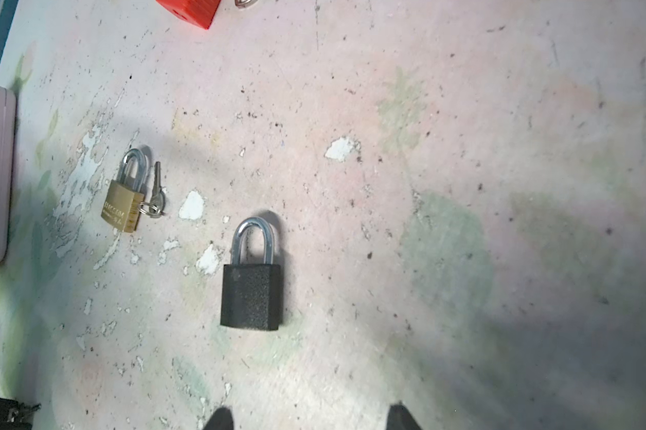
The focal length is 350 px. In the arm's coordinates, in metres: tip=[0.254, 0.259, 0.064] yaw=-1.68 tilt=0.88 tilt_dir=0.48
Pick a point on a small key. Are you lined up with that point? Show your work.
Small key: pixel (157, 187)
Spot straight below the gripper: (373, 390)
Error right in the image ≈ -0.145 m
Error up in the image ≈ 0.104 m
Image right, in the arm's axes = (cos(yaw), sin(yaw)) = (cos(-1.68), sin(-1.68)) = (-0.109, -0.994)
Image up, in the arm's axes = (-sin(yaw), cos(yaw)) = (0.994, -0.109)
Move = error right · image right + error up · image up = -0.145 · (-0.109, -0.994) + 0.104 · (0.994, -0.109) = (0.119, 0.133) m
Goal = tip + move = (0.254, 0.259) + (0.119, 0.133) = (0.373, 0.392) m
Distance to move = √(0.119² + 0.133²) = 0.178 m
Lined up (within 0.02 m)? 0.178 ≥ 0.02, so no
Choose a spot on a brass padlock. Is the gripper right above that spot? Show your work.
Brass padlock: pixel (122, 210)
Spot straight below the gripper: (373, 390)
Error right in the image ≈ -0.171 m
Error up in the image ≈ 0.091 m
Image right, in the arm's axes = (cos(yaw), sin(yaw)) = (cos(-1.68), sin(-1.68)) = (-0.109, -0.994)
Image up, in the arm's axes = (-sin(yaw), cos(yaw)) = (0.994, -0.109)
Move = error right · image right + error up · image up = -0.171 · (-0.109, -0.994) + 0.091 · (0.994, -0.109) = (0.109, 0.160) m
Goal = tip + move = (0.254, 0.259) + (0.109, 0.160) = (0.363, 0.419) m
Distance to move = √(0.109² + 0.160²) = 0.194 m
Lined up (within 0.02 m)? 0.194 ≥ 0.02, so no
